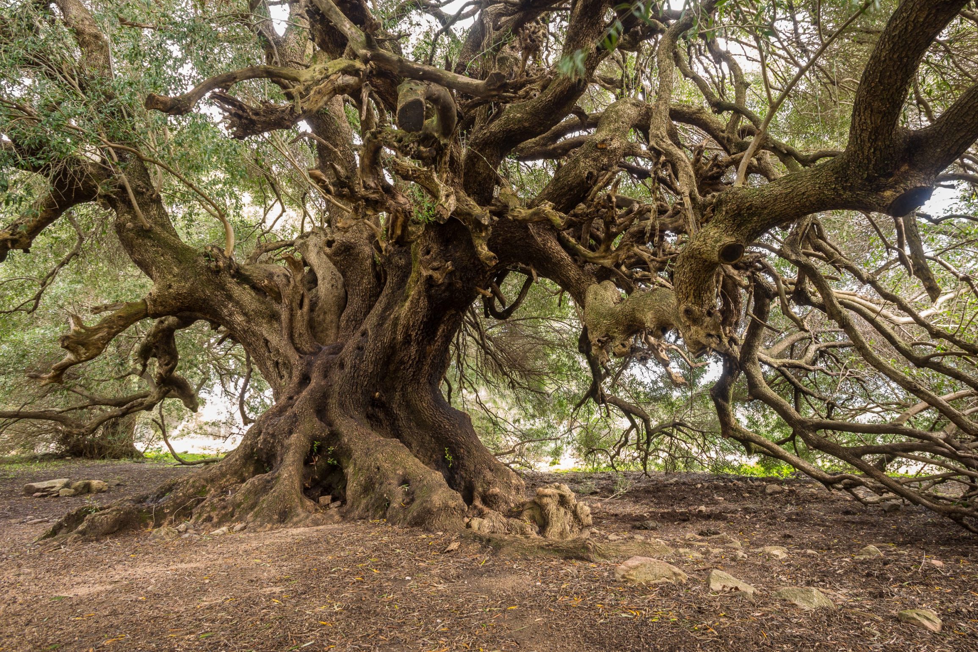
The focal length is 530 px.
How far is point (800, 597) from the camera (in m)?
2.56
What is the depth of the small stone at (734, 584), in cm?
269.5
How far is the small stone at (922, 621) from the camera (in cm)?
232.0
